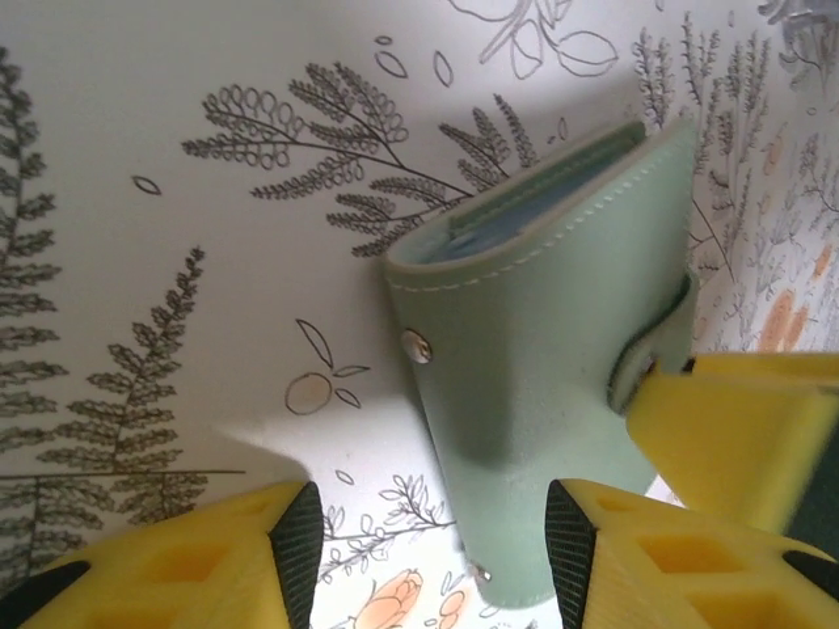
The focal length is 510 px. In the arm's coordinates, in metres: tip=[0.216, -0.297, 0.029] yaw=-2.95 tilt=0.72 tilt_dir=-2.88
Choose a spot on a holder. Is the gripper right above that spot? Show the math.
Holder: pixel (525, 381)
Spot straight below the gripper: (386, 463)
Error right in the image ≈ 0.017 m
Error up in the image ≈ 0.021 m
Image right, in the arm's axes = (cos(yaw), sin(yaw)) = (cos(-2.95), sin(-2.95)) = (-0.982, -0.190)
Image up, in the arm's axes = (-sin(yaw), cos(yaw)) = (0.190, -0.982)
Move = error right × image right + error up × image up = 0.017 × (-0.982, -0.190) + 0.021 × (0.190, -0.982) = (-0.013, -0.024) m
Target = tip + move = (0.216, -0.297) + (-0.013, -0.024) = (0.203, -0.321) m
Distance to move = √((-0.013)² + (-0.024)²) = 0.027 m
Lined up (within 0.02 m)? 0.027 ≥ 0.02, so no
